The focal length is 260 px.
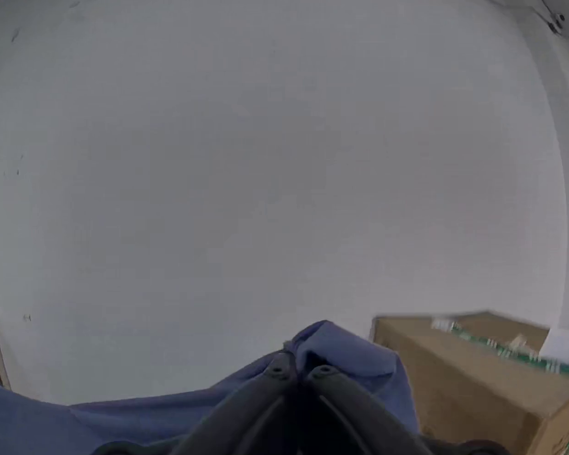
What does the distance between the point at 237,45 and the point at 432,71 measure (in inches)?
30.86

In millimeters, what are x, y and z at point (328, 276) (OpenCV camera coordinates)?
(132, 146, 766)

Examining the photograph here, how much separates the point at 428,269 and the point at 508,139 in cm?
78.7

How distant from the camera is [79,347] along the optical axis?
2.108ft

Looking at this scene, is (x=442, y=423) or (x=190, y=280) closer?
(x=442, y=423)

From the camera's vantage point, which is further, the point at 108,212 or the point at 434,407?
the point at 108,212

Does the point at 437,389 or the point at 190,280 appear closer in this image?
the point at 437,389

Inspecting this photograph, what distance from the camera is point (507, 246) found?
0.843 metres

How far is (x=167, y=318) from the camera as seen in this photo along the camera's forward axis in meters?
0.698

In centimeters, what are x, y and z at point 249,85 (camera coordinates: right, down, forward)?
(-11.8, -46.6, 77.4)

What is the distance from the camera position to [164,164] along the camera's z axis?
72.6cm

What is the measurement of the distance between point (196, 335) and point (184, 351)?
0.070 metres

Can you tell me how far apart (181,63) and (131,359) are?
994 millimetres

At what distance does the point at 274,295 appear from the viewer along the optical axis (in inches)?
29.25

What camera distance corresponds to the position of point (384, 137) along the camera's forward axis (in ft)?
2.656

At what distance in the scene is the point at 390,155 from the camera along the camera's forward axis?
807mm

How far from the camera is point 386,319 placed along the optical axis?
76.0 cm
